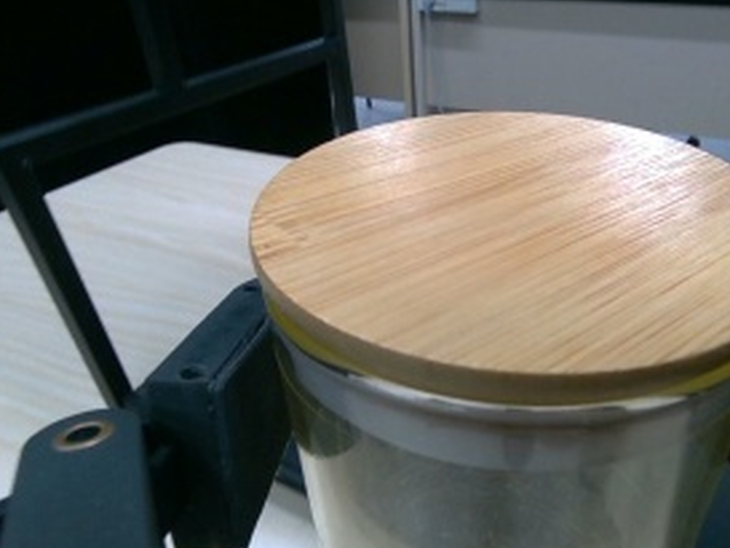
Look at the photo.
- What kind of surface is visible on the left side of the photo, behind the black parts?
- A pale, wood-grain tabletop.
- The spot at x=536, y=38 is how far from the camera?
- 1.482 m
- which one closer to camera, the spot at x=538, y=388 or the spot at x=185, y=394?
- the spot at x=538, y=388
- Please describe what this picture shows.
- The picture shows a close view of a clear container with a round wooden lid, beside black gripper parts, with a pale wood-grain surface behind them.
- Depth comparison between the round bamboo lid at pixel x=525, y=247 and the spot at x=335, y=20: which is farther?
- the spot at x=335, y=20
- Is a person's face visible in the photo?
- No, no face is visible in the photo.
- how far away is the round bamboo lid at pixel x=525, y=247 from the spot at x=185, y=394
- 0.042 m
